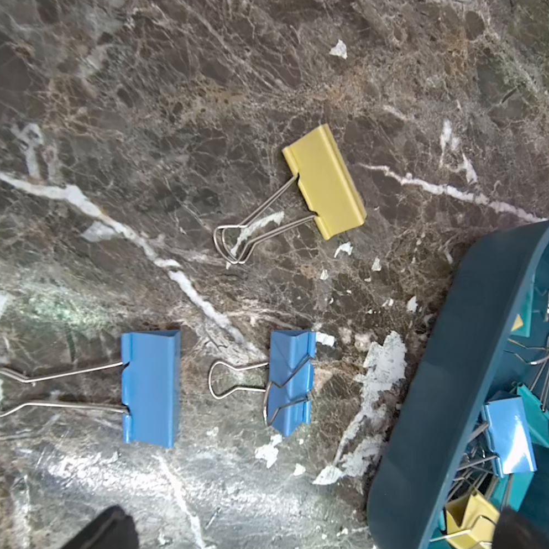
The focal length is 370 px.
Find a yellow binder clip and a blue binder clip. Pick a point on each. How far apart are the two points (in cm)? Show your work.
Yellow binder clip: at (312, 157), depth ≈ 19.2 cm
Blue binder clip: at (150, 360), depth ≈ 17.4 cm
Offset across the image ≈ 12.2 cm
Depth offset = 19.2 − 17.4 = 1.8 cm
Distance = √(offset across the image² + depth offset²) = √(12.2² + 1.8²) = 12.3 cm
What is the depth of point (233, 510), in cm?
21.4
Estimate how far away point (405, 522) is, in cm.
20.0
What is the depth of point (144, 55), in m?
0.169
